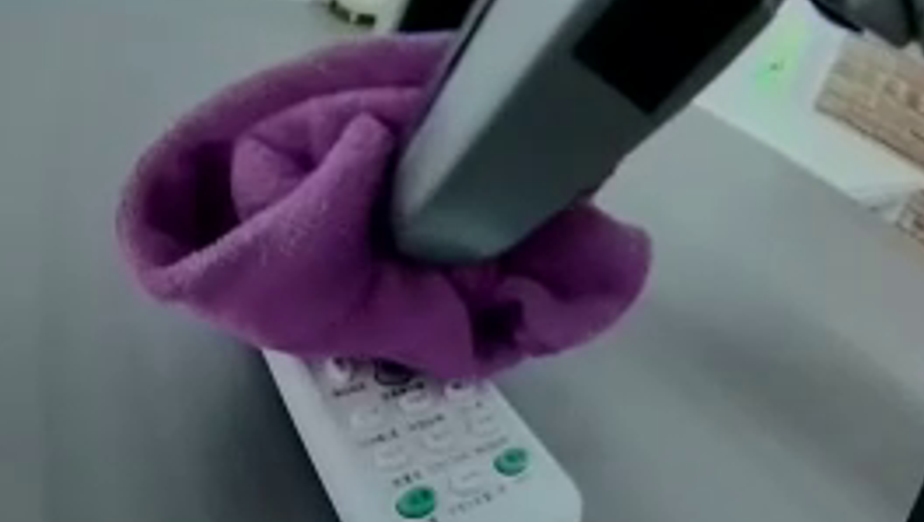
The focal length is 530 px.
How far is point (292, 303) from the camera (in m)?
0.109
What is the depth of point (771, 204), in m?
0.404
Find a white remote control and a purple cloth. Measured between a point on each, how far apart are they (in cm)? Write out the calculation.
White remote control: at (439, 478), depth ≈ 8.6 cm
Purple cloth: at (250, 215), depth ≈ 10.8 cm
Difference in the image plane ≈ 6.2 cm
Depth difference = 10.8 - 8.6 = 2.2 cm
Straight-line distance = sqrt(difference in the image plane^2 + depth difference^2) = sqrt(6.2^2 + 2.2^2) = 6.6 cm
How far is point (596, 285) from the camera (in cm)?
12.1
